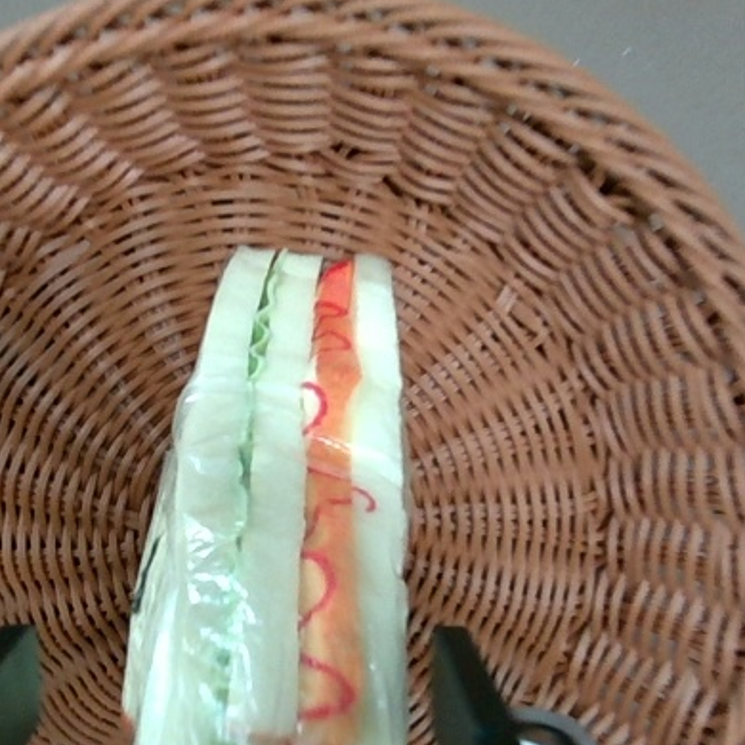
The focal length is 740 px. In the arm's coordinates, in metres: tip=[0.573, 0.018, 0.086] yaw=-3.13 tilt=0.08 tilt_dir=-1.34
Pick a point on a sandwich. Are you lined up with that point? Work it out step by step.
Sandwich: at (283, 551)
Going straight down, the gripper lands at: (240, 644)
Gap right in the picture: about 0.009 m
Gap up in the picture: about 0.025 m
Picture right, in the arm's axes = (cos(yaw), sin(yaw)) = (cos(-3.13), sin(-3.13)) = (-1.000, -0.012)
Picture up, in the arm's axes = (-sin(yaw), cos(yaw)) = (0.012, -1.000)
Move = gap right * picture right + gap up * picture up = 0.009 * (-1.000, -0.012) + 0.025 * (0.012, -1.000) = (-0.009, -0.025) m
Target = tip + move = (0.573, 0.018) + (-0.009, -0.025) = (0.564, -0.007) m
Length of the move = sqrt((-0.009)^2 + (-0.025)^2) = 0.027 m
Lined up (within 0.02 m)? 0.027 >= 0.02, so no
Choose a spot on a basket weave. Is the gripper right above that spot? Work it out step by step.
Basket weave: at (598, 417)
Going straight down, the gripper lands at: (240, 644)
Gap right in the picture: about 0.106 m
Gap up in the picture: about 0.042 m
Picture right, in the arm's axes = (cos(yaw), sin(yaw)) = (cos(-3.13), sin(-3.13)) = (-1.000, -0.012)
Picture up, in the arm's axes = (-sin(yaw), cos(yaw)) = (0.012, -1.000)
Move = gap right * picture right + gap up * picture up = 0.106 * (-1.000, -0.012) + 0.042 * (0.012, -1.000) = (-0.105, -0.043) m
Target = tip + move = (0.573, 0.018) + (-0.105, -0.043) = (0.468, -0.025) m
Length of the move = sqrt((-0.105)^2 + (-0.043)^2) = 0.113 m
Lined up (within 0.02 m)? 0.113 >= 0.02, so no
